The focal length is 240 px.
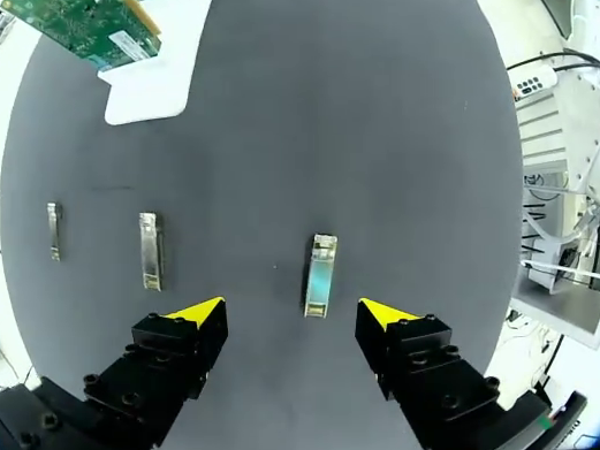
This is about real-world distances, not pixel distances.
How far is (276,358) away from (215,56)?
0.766 ft

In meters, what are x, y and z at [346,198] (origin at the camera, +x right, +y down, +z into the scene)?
(0.030, -0.017, 0.155)

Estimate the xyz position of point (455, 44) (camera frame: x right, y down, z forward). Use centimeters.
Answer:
(15.0, -17.0, 14.6)

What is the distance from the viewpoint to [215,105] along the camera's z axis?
0.148m

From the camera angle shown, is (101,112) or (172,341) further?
(101,112)

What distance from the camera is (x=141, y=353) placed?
0.063 m

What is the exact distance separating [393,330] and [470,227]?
0.443 ft

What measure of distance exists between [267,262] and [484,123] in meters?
0.214

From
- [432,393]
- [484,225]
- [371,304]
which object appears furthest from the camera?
[484,225]

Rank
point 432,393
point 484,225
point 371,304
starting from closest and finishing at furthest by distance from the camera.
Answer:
point 432,393, point 371,304, point 484,225

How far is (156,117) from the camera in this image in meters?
0.145

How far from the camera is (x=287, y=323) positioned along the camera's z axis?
0.160 m

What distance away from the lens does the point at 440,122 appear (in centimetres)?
15.2

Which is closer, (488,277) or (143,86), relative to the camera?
(143,86)

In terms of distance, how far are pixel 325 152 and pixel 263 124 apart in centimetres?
4.5

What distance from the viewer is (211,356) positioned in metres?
0.091

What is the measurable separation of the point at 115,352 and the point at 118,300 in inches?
2.52

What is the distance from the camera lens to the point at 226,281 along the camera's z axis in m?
0.157

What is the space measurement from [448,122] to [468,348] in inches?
7.96

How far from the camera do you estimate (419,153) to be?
0.505ft

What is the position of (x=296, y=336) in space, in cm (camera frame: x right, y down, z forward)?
(-0.2, 8.0, 16.1)

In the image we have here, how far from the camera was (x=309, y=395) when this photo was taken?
164 mm

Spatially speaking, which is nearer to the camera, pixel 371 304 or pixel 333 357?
pixel 371 304
